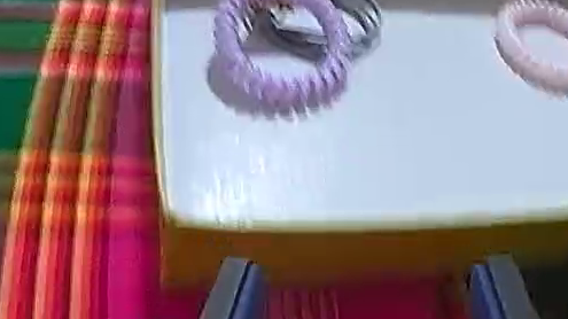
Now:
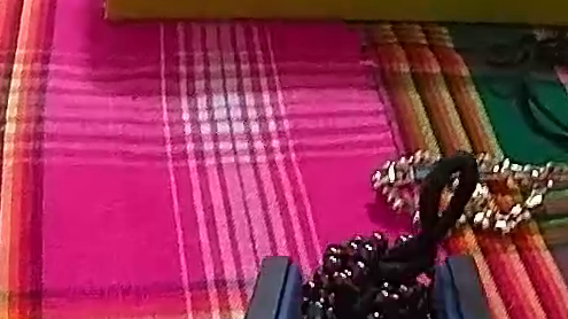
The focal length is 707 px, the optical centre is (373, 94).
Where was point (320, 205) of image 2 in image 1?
out of view
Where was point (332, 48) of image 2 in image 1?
[402, 317]
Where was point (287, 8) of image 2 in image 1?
[356, 277]
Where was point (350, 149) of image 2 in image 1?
out of view
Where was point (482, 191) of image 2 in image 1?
out of view
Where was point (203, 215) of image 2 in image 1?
out of view
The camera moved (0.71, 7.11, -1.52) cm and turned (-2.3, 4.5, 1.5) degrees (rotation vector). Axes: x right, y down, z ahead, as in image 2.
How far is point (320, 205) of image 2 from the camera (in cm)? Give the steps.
Same point in image 1: out of view, so can't triangulate
Depth by eye ≈ 17.4 cm
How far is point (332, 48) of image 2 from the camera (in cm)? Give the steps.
Same point in image 1: (402, 317)
Lens distortion: too large to triangulate
Depth by eye ≈ 21.7 cm
